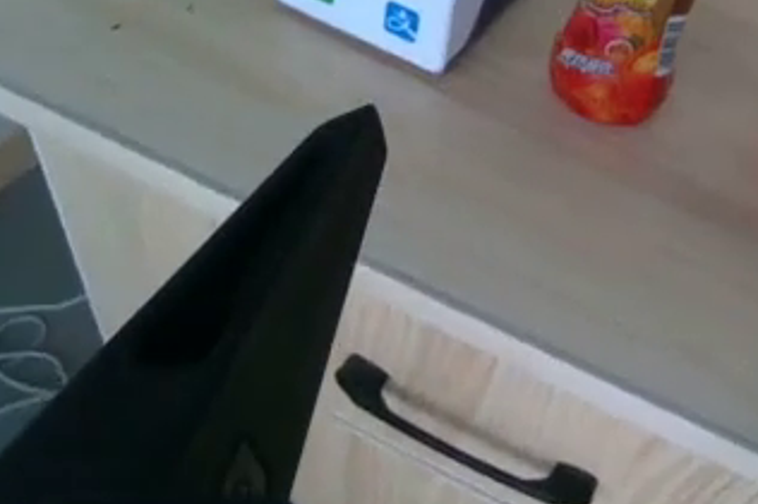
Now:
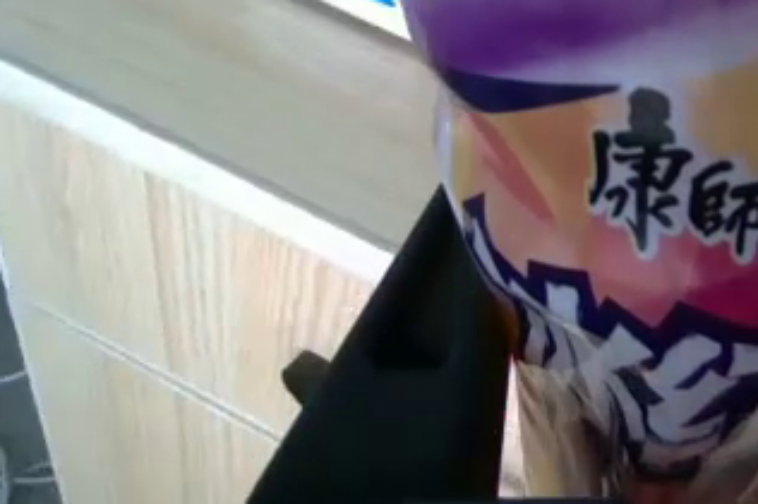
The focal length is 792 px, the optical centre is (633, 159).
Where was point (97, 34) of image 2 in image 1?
[155, 89]
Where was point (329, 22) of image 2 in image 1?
[357, 55]
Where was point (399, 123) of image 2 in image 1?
[429, 159]
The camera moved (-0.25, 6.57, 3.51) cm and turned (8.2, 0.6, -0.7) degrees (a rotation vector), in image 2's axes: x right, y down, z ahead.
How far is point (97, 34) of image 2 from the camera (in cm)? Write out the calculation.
In image 1: (155, 89)
Lens distortion: small
Without the rotation = (155, 89) rotated by (-8.2, -0.6, 0.7) degrees = (145, 197)
Parallax in y = 197 - 34 = 163 px
Pixels from centre = 197 - 159 = 38 px
Depth = (focal length * move down - pixels from centre * move ahead) / parallax = (792 * 6.57 - 38 * 3.51) / 163 = (5203.44 - 133.38) / 163 = 5070.06 / 163 = 31.1 cm
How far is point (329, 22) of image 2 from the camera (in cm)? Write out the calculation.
In image 1: (357, 55)
Lens distortion: small
Without the rotation = (357, 55) rotated by (-8.2, -0.6, 0.7) degrees = (351, 165)
Parallax in y = 165 - 22 = 143 px
Pixels from centre = 165 - 159 = 6 px
Depth = (focal length * move down - pixels from centre * move ahead) / parallax = (792 * 6.57 - 6 * 3.51) / 143 = (5203.44 - 21.06) / 143 = 5182.38 / 143 = 36.2 cm
